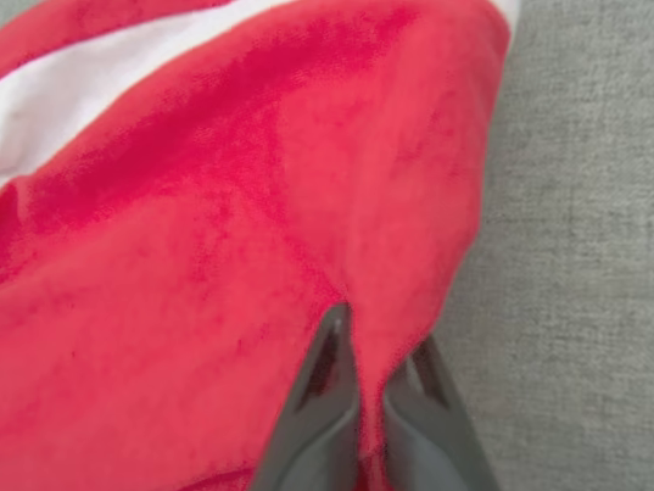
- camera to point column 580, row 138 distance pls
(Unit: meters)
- It's 0.129 meters away.
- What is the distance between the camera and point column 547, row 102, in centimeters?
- Point column 547, row 102 sits about 13.5 centimeters away.
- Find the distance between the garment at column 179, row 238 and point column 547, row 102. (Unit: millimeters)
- Estimated: 89 millimeters.
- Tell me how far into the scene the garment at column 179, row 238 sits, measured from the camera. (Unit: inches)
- It's about 5.5 inches away.
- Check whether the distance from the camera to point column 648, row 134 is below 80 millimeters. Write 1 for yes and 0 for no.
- 0
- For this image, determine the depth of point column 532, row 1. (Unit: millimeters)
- I'd say 146 millimeters.
